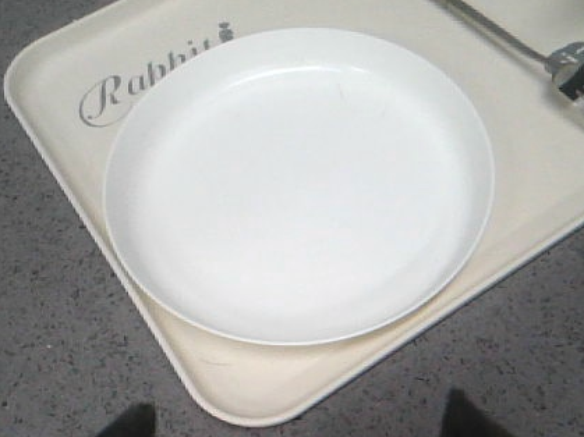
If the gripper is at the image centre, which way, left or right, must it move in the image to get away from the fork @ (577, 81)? Left
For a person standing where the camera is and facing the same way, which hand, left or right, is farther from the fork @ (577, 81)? Left
